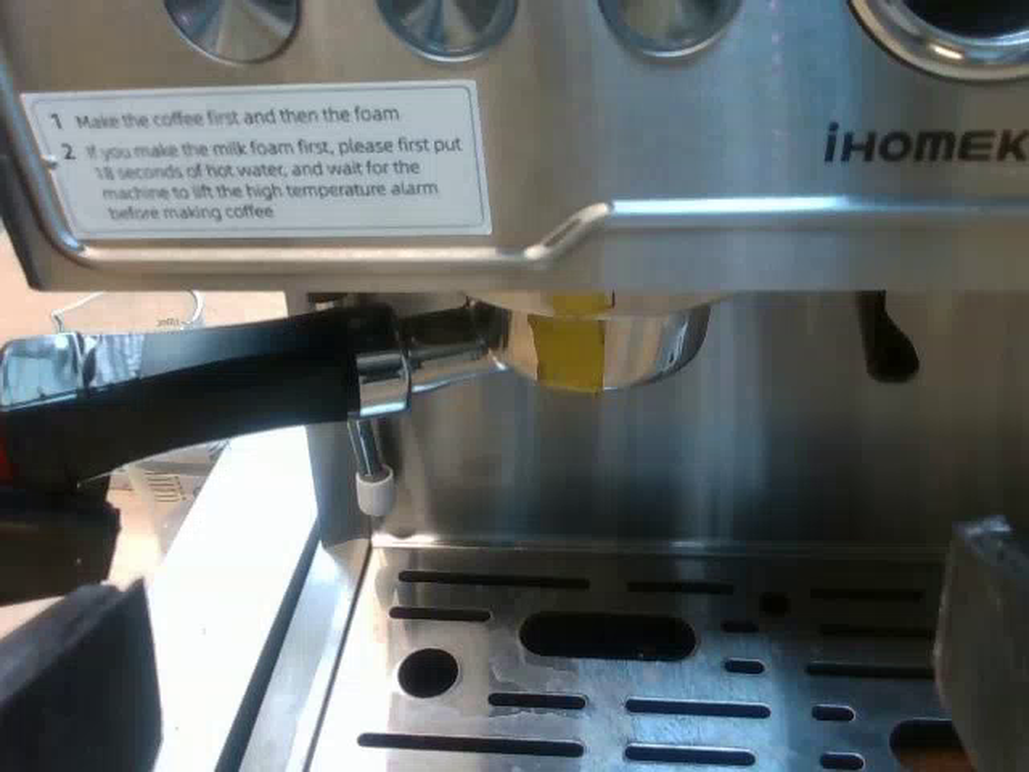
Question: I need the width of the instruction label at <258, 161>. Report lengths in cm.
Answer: Approx. 2.5 cm

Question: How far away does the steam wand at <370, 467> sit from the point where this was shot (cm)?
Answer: Approx. 32.8 cm

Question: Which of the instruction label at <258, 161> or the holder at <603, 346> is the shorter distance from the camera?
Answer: The instruction label

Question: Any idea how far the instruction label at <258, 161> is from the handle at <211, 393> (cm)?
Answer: Approx. 7.2 cm

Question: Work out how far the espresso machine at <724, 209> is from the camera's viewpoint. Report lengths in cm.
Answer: Approx. 15.1 cm

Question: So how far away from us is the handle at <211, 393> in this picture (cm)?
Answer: Approx. 20.9 cm

